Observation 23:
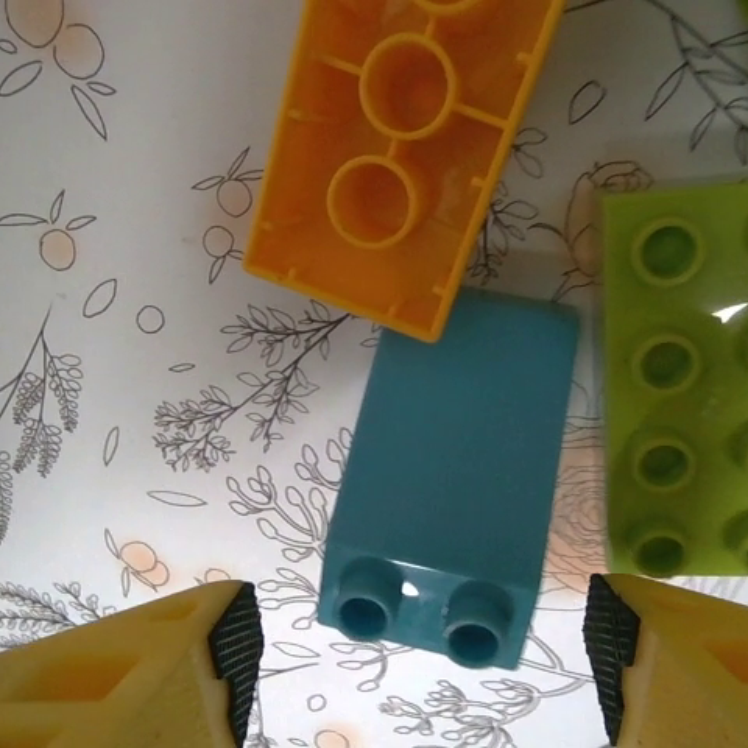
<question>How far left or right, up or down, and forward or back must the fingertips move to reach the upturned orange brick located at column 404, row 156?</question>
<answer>left: 0.1 inches, up: 2.5 inches and forward: 0.8 inches</answer>
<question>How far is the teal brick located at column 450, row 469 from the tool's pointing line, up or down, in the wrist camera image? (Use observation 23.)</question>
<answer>up: 0.8 inches</answer>
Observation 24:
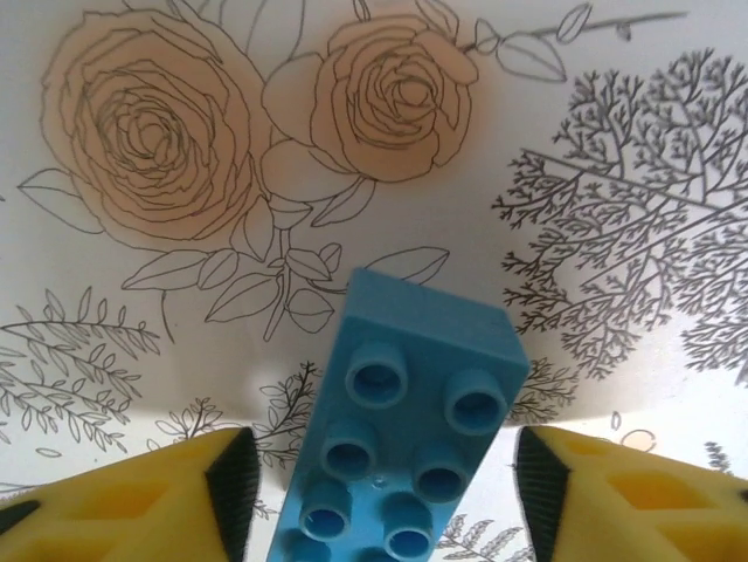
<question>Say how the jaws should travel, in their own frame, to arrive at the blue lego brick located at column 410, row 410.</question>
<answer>right: 0.1 inches, up: 0.7 inches and back: 0.4 inches</answer>
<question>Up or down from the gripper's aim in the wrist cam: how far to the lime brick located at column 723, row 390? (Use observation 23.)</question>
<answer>up: 1.2 inches</answer>
